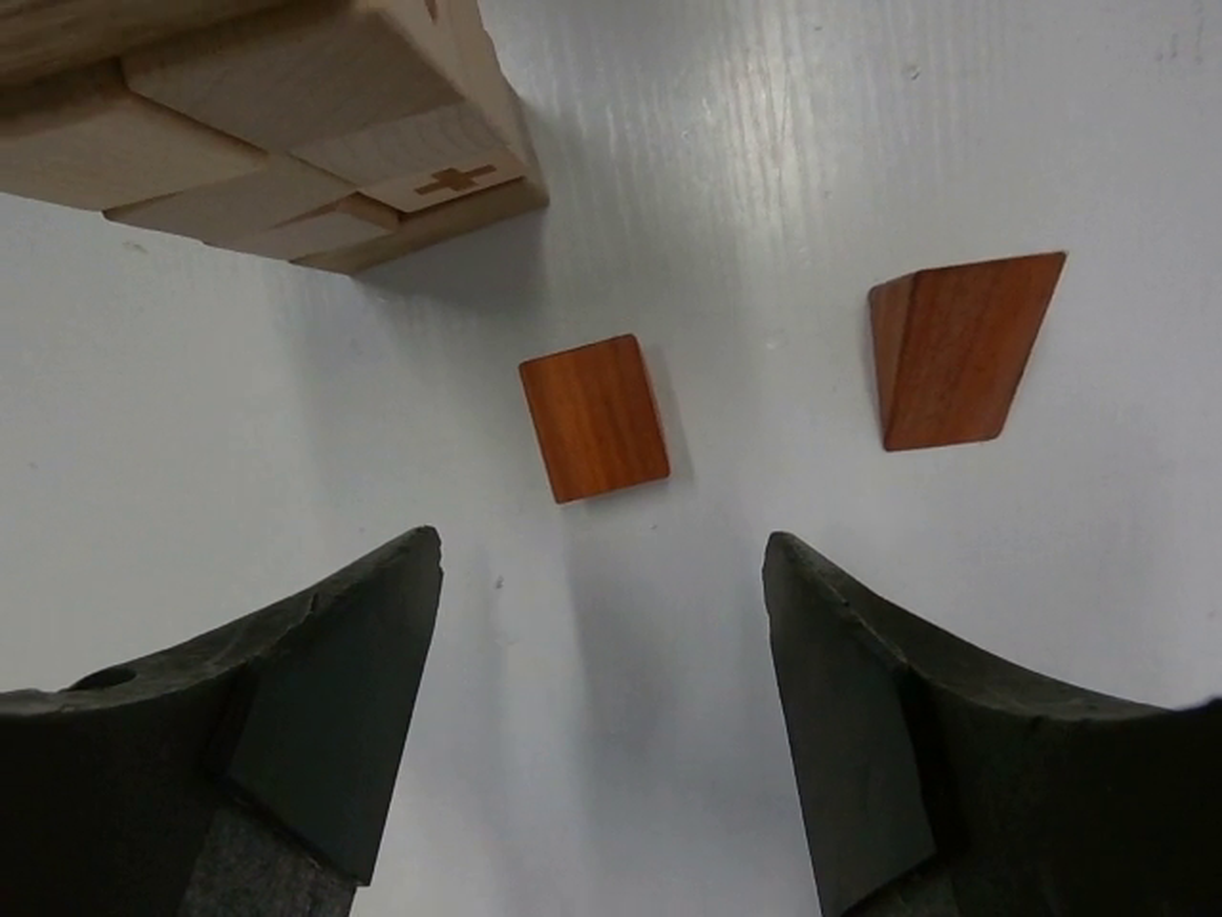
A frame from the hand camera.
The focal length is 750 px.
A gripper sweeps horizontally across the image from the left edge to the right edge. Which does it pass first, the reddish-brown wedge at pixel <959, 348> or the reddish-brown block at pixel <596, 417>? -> The reddish-brown block
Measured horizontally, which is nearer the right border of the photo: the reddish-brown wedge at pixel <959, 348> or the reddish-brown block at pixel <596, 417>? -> The reddish-brown wedge
